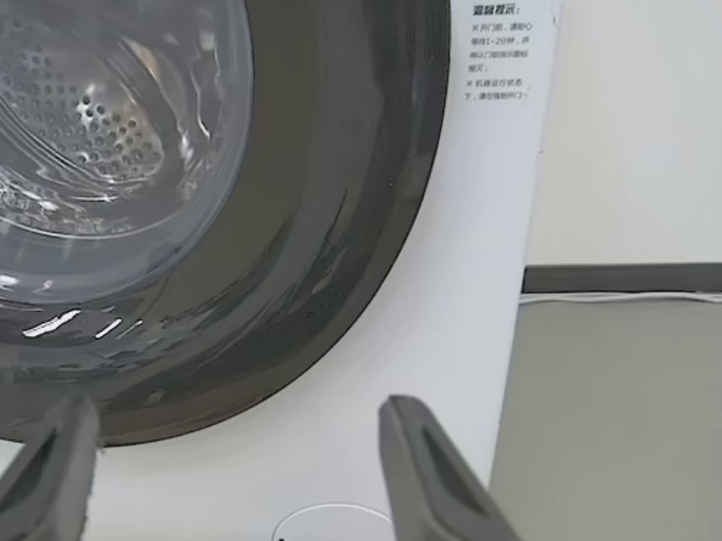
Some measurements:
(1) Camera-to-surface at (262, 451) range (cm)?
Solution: 51.2
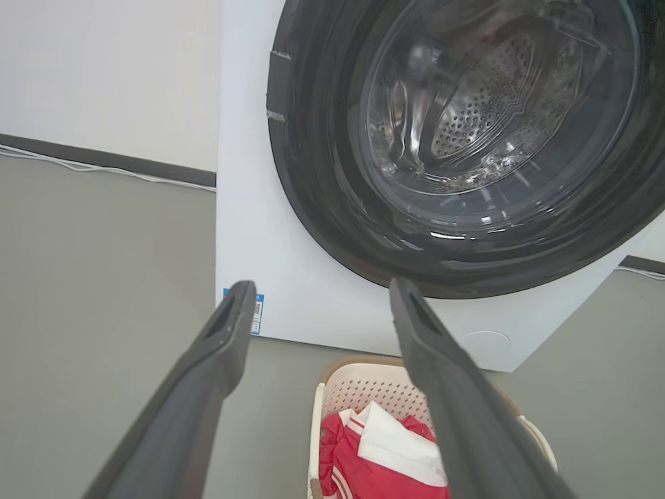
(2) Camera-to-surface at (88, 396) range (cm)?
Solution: 50.3
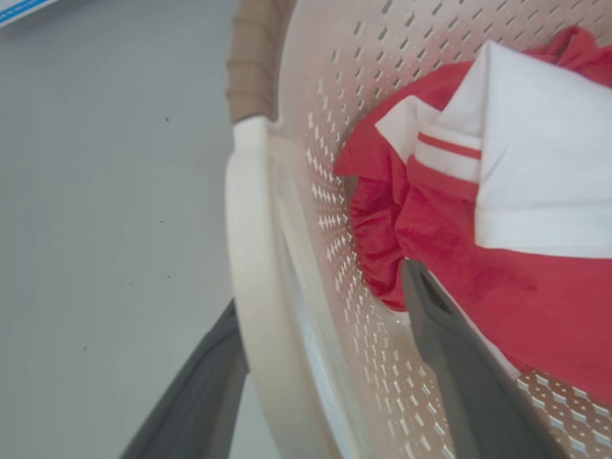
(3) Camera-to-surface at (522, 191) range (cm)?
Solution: 10.5
